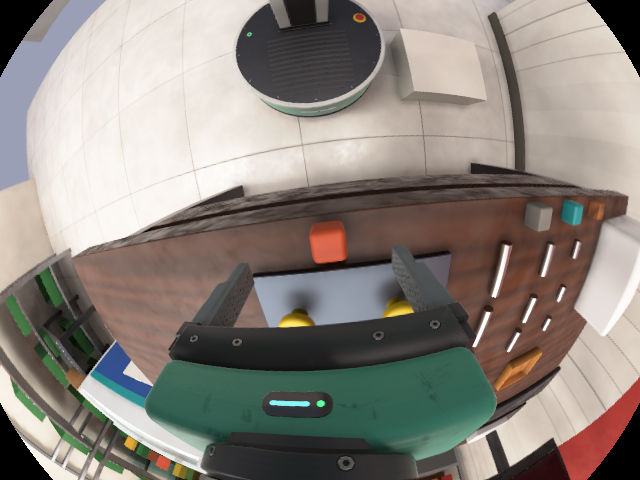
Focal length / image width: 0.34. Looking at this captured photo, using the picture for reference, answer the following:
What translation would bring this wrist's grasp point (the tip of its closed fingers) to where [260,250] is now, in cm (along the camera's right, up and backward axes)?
(-5.6, 1.0, -3.6)

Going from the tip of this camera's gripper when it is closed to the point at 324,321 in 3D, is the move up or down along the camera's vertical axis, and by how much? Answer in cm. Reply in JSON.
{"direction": "down", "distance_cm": 6.6}

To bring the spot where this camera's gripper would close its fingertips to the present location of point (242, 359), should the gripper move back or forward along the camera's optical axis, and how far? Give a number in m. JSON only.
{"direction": "back", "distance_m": 0.102}

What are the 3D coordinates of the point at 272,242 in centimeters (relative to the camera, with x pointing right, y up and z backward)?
(-4.4, -0.2, -19.6)

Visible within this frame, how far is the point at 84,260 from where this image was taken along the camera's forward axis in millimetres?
224

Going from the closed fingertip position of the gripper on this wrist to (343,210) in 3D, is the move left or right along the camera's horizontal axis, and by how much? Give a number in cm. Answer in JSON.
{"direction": "right", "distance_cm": 2.0}

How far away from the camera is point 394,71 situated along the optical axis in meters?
0.78

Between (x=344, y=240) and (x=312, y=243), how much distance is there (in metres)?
0.03

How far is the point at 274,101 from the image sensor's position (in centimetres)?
64.0

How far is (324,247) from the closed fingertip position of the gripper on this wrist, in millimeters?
15

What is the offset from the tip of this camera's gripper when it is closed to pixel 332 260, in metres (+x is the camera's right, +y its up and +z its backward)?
(0.010, 0.004, -0.007)

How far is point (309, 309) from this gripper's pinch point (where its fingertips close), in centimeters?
7.1

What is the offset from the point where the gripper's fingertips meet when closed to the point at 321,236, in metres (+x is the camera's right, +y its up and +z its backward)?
(0.001, 0.023, 0.001)

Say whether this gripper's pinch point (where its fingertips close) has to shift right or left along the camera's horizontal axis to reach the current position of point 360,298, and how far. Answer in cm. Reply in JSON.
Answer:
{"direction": "right", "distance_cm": 4.0}

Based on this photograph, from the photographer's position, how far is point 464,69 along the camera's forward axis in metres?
0.60

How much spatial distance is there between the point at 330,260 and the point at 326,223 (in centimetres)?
3.1

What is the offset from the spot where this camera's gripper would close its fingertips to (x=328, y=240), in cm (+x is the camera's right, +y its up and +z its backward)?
(0.6, 2.0, 0.0)

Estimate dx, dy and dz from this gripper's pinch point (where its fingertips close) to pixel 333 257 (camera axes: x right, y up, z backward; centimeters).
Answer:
(1.1, 0.6, -0.5)

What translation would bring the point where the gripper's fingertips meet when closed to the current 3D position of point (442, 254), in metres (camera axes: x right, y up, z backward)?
(0.119, 0.006, -0.023)
